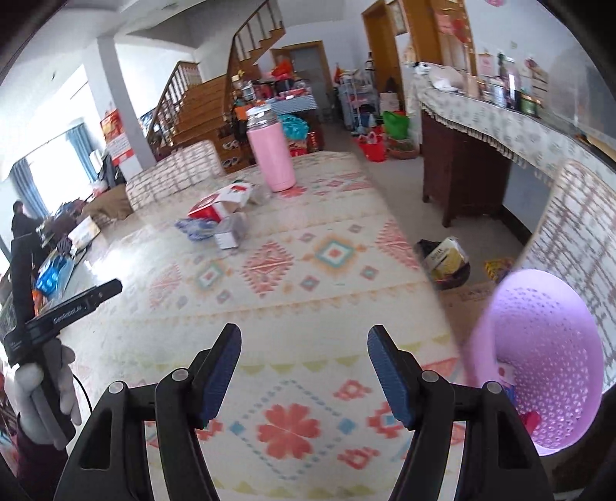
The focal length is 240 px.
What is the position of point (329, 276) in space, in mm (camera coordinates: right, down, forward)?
(31, 13, 284)

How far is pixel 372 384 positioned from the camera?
0.18 metres

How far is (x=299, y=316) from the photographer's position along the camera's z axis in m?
0.25

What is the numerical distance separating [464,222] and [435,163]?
46.7cm

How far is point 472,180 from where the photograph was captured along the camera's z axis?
1137 millimetres

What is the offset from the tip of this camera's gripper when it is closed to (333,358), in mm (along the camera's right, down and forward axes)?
(27, 50, 79)

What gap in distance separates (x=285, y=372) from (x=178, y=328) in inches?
6.42

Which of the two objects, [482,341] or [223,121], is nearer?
[482,341]

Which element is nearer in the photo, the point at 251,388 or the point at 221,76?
the point at 251,388

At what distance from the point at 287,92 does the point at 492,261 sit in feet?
9.22

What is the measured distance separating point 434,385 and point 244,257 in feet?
1.05

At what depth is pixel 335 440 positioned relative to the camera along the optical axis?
0.15m

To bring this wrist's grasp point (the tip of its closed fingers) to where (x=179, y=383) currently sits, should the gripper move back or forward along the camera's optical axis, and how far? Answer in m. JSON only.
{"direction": "back", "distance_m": 0.063}

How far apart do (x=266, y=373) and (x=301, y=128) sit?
8.345 ft

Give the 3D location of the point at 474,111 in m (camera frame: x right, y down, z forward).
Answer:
(0.784, -0.709, 0.693)

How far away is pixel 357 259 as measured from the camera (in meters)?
0.29

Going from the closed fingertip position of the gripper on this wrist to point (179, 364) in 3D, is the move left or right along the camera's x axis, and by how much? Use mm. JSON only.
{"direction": "left", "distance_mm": 147}

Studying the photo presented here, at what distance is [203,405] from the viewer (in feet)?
0.20

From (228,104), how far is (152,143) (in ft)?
4.32

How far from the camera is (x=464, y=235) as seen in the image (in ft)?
4.26

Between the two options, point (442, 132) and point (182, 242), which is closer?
point (182, 242)

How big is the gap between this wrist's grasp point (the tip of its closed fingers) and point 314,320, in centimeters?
11.8

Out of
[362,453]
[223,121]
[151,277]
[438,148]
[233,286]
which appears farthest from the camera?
[223,121]

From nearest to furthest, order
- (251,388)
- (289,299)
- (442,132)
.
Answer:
(251,388) < (289,299) < (442,132)

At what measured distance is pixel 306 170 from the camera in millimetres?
544

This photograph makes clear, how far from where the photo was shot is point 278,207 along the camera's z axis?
1.429 ft

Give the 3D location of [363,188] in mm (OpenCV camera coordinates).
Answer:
(114, -149, 425)
